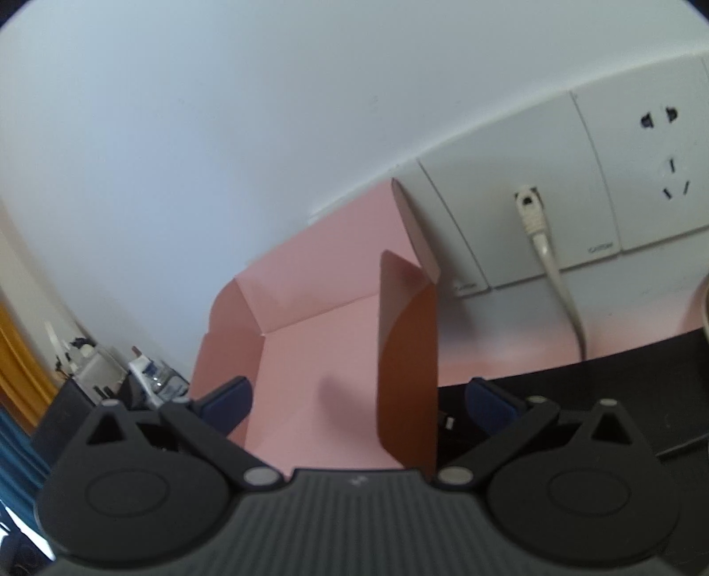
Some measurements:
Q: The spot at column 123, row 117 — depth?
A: 206 mm.
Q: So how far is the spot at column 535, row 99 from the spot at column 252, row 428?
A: 269 mm.
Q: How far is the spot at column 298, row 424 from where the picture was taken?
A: 195 mm.
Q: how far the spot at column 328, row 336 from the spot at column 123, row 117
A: 271 mm.
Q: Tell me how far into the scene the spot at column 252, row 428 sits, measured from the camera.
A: 224 mm.
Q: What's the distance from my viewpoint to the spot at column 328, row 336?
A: 214 mm.
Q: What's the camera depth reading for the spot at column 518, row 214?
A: 149 mm.
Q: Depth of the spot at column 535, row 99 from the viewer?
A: 111 mm.
